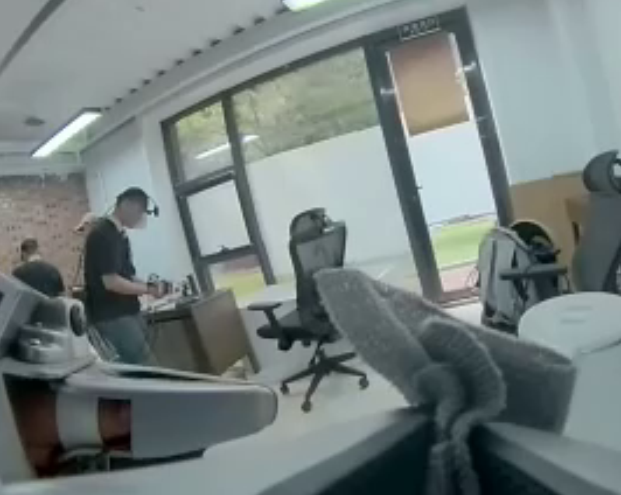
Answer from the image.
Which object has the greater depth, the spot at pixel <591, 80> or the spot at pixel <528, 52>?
the spot at pixel <528, 52>
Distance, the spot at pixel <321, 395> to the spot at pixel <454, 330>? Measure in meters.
2.30 m
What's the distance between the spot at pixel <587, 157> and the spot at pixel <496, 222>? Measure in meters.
0.93 m
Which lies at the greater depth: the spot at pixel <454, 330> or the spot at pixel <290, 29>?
the spot at pixel <290, 29>
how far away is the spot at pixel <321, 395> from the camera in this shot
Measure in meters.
2.21 m
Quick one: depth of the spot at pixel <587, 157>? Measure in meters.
1.83 m
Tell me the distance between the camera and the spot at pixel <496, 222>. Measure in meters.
2.58 m
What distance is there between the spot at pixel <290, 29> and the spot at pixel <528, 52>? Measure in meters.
1.90 m
